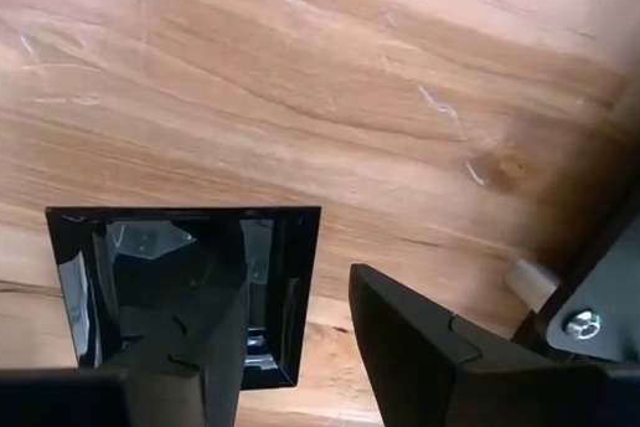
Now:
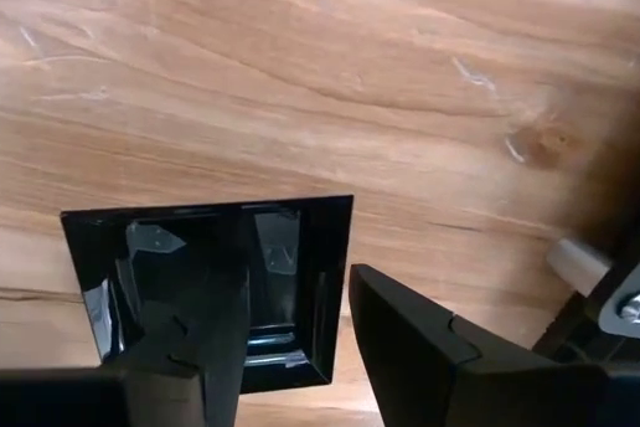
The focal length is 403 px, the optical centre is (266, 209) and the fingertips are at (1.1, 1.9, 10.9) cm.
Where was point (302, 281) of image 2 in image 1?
[272, 287]
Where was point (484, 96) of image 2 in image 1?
[447, 122]
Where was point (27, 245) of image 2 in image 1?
[12, 238]
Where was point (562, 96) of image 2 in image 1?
[518, 126]
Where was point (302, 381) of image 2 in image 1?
[274, 383]
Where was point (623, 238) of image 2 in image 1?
[573, 261]
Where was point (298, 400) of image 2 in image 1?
[265, 403]
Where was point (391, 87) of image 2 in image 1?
[362, 109]
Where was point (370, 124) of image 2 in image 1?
[342, 142]
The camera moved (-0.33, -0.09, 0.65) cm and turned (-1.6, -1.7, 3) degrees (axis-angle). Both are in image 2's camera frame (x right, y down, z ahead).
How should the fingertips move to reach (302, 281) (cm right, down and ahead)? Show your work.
In image 1: (272, 287)
Lens distortion: small, but the point shifts too little to triangulate reliably
Depth ≈ 12.1 cm
Right of the camera = (x − centre x) × depth / focal length = (302 − 266) × 12.1 / 403 = 1.1 cm
Down from the camera = (y − centre y) × depth / focal length = (281 − 209) × 12.1 / 403 = 2.2 cm
From the fingertips = (right, down, depth) − fingertips = (1.1, 2.2, 12.1) − (1.1, 1.9, 10.9) = (0.0, 0.3, 1.2) cm
Between the fingers? maybe
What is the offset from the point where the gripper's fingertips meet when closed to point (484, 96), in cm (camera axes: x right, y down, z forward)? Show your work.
In image 1: (447, 122)
Lens distortion: small
With the camera's turn undone = (447, 122) rotated by (1.6, 1.7, -3) degrees = (458, 99)
Shift in x = 458 − 484 = -26 px
Pixels from centre = 458 − 266 = 192 px
Depth = (focal length × move right − pixels from centre × move ahead) / shift = (403 × (-0.33) − 192 × 0.65) / (-26) = (-132.99 − 124.8) / (-26) = -257.79 / (-26) = 9.9 cm
Right of the camera = (x − centre x) × depth / focal length = (484 − 266) × 9.9 / 403 = 5.4 cm
Down from the camera = (y − centre y) × depth / focal length = (96 − 209) × 9.9 / 403 = -2.8 cm
From the fingertips = (right, down, depth) − fingertips = (5.4, -2.8, 9.9) − (1.1, 1.9, 10.9) = (4.3, -4.7, -1.0) cm
Between the fingers? no
